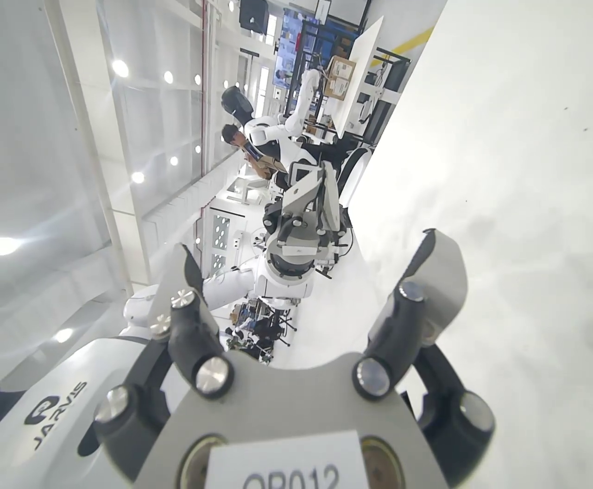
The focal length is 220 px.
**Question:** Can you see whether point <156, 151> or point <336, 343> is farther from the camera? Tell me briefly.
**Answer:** Point <156, 151> lies farther out.

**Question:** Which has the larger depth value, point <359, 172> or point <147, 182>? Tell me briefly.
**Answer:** I think point <147, 182>.

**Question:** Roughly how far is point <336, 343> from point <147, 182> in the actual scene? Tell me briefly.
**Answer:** Roughly 14.7 feet in a straight line.

